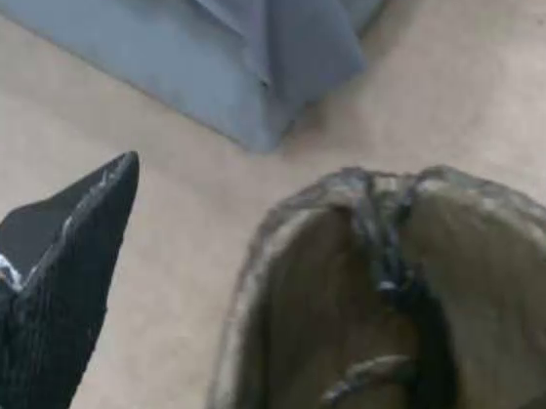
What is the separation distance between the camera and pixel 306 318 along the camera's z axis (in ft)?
1.23

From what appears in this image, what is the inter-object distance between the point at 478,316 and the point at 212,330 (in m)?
0.33

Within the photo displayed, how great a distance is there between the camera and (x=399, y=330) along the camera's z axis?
0.42 metres

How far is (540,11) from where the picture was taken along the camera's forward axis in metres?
0.98

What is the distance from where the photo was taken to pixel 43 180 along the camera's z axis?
28.90 inches

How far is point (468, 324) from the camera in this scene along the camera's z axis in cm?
37.8

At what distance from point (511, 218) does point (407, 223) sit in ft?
0.23

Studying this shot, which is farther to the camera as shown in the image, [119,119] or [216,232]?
[119,119]

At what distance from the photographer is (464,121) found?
79.3 centimetres

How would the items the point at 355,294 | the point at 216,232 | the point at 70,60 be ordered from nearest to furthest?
the point at 355,294
the point at 216,232
the point at 70,60

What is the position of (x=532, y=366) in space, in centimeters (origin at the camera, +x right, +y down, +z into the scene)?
(18.7, 8.7, 34.1)

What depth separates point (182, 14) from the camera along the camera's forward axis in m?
0.68

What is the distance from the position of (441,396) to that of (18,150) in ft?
2.22

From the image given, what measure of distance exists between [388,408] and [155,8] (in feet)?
1.70

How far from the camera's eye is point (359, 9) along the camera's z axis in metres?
0.73

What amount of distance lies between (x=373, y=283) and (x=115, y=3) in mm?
592

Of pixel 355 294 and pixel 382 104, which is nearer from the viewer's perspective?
pixel 355 294

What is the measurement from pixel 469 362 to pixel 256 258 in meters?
0.21

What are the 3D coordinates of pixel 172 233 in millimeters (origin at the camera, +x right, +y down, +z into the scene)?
(-138, 31, 672)

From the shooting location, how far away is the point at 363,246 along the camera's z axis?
1.116 feet

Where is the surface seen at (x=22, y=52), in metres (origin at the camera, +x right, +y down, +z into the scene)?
(-0.475, -0.218, 0.917)

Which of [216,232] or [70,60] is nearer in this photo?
[216,232]

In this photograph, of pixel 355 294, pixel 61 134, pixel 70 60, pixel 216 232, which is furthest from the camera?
pixel 70 60
